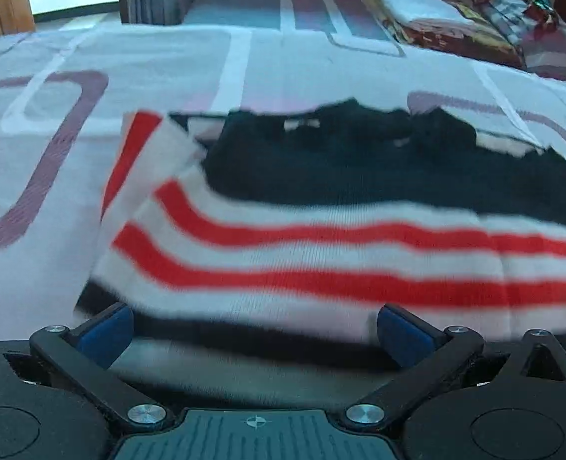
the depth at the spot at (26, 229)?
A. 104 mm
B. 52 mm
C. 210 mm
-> C.
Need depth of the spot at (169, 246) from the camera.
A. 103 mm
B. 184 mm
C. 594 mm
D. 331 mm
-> B.
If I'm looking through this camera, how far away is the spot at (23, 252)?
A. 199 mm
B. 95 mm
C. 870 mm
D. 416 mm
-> A.
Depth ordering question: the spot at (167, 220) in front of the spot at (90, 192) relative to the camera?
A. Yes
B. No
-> A.
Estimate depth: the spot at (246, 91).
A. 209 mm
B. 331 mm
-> B.
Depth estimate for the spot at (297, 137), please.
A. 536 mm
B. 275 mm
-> B.
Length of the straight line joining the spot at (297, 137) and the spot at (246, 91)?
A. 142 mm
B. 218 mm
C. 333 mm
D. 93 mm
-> D.
